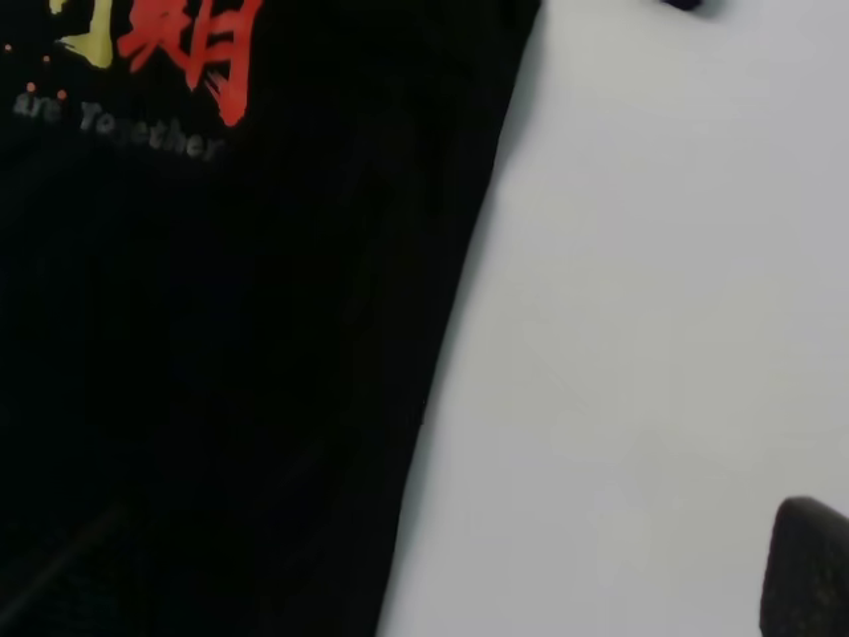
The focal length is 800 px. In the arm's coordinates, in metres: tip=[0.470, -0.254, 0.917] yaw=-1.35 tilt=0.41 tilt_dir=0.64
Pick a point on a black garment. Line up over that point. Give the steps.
Black garment: at (243, 182)
Going straight down, the gripper lands at: (520, 393)
Offset right in the picture: about -0.114 m
Offset up in the picture: about 0.085 m
Picture right, in the arm's axes = (cos(yaw), sin(yaw)) = (cos(-1.35), sin(-1.35)) = (0.219, -0.976)
Picture up, in the arm's axes = (-sin(yaw), cos(yaw)) = (0.976, 0.219)
Move = offset right * picture right + offset up * picture up = -0.114 * (0.219, -0.976) + 0.085 * (0.976, 0.219) = (0.058, 0.130) m
Target = tip + move = (0.470, -0.254) + (0.058, 0.130) = (0.528, -0.124) m
Distance to move = sqrt(0.058^2 + 0.130^2) = 0.142 m
Lined up before the move (within 0.02 m)? 0.142 >= 0.02, so no
